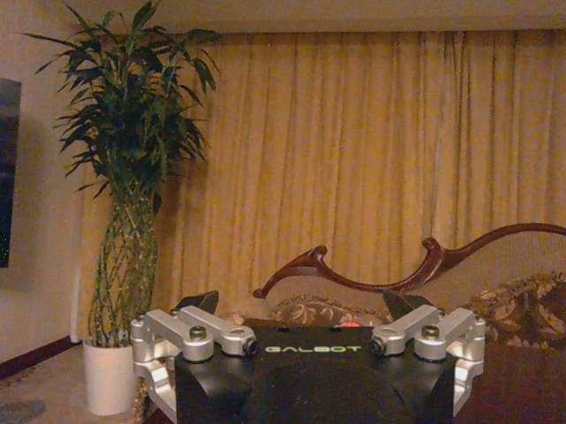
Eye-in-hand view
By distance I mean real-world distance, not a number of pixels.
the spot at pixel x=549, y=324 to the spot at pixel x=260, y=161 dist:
1.8 m.
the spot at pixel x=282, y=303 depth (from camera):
1.6 m.
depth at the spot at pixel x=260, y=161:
2.4 m.
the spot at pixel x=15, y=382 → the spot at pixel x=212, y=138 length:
1.9 m.
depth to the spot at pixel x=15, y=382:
2.0 m.
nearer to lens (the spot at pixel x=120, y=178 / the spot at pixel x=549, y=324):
The spot at pixel x=549, y=324.
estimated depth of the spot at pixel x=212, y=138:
2.5 m.
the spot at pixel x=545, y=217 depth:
2.1 m.
